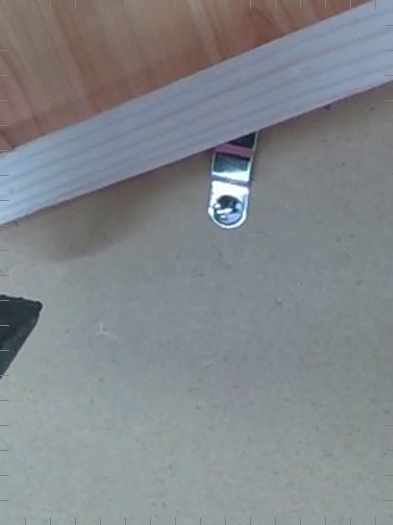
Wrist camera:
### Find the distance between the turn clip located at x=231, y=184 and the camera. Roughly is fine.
0.15 m

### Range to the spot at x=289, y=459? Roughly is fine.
0.17 m

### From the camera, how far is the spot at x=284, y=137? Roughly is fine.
0.15 m

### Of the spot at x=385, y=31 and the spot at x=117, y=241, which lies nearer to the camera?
The spot at x=385, y=31

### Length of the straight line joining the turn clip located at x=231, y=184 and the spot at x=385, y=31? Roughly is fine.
0.04 m

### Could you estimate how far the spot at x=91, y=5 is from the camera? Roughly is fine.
0.16 m

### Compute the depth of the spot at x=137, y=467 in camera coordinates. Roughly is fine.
0.18 m

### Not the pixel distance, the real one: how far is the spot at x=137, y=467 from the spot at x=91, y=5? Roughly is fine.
0.11 m

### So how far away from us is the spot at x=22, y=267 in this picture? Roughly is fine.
0.17 m

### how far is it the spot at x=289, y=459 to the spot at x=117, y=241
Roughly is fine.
0.06 m

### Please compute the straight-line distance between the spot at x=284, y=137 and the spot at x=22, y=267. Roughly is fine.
0.07 m

